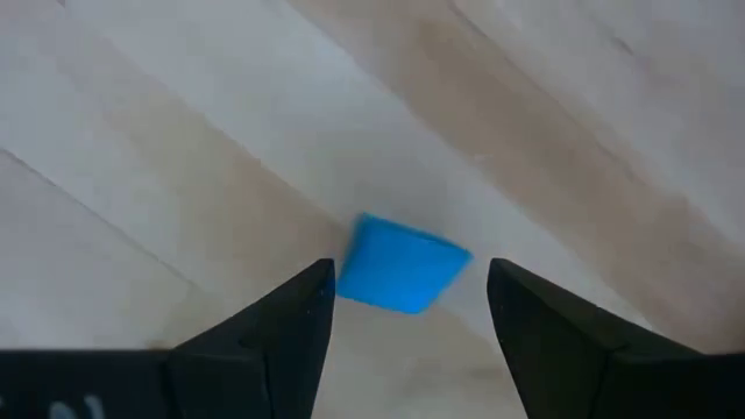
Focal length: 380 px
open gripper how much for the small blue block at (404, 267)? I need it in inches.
About 1.5in
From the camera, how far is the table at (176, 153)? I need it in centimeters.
About 12.1cm
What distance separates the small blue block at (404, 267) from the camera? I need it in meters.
About 0.129m
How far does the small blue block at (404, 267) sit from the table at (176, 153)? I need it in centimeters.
About 8.3cm
